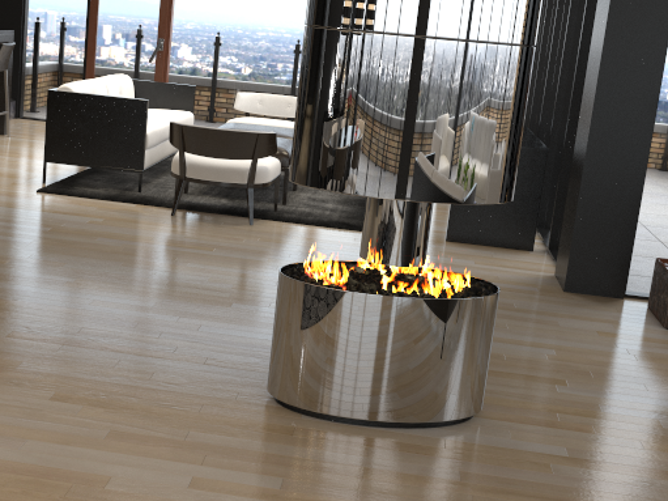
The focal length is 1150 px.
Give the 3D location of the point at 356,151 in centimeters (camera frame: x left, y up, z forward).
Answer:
(-8, 36, 426)

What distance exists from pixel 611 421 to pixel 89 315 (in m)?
2.44

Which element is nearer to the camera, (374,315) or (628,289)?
(374,315)

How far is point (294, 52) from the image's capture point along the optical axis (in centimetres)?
1469

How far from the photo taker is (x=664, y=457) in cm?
456

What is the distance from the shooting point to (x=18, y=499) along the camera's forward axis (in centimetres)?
347

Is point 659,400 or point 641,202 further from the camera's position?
point 641,202

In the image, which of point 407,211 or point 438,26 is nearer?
point 438,26

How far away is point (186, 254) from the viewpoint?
7101 millimetres

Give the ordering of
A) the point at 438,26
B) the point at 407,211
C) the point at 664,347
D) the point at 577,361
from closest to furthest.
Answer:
the point at 438,26
the point at 407,211
the point at 577,361
the point at 664,347

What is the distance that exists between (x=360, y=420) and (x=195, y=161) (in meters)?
4.13

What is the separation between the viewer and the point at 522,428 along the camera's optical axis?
184 inches

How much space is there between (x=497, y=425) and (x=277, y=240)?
135 inches

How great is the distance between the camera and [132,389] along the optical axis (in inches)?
180

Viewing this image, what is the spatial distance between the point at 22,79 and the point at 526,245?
23.3 ft

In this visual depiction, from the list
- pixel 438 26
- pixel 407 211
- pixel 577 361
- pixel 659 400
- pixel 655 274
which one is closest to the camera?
pixel 438 26

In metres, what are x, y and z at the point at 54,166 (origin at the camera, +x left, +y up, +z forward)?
(2.45, 0.74, 9.96)

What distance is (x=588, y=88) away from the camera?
7.27 meters

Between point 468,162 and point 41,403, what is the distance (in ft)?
6.03

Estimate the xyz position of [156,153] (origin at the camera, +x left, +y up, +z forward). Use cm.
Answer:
(146, 80, 941)

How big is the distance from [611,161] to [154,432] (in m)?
3.90

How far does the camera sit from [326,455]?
4.14 m

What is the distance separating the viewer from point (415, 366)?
4.44 m
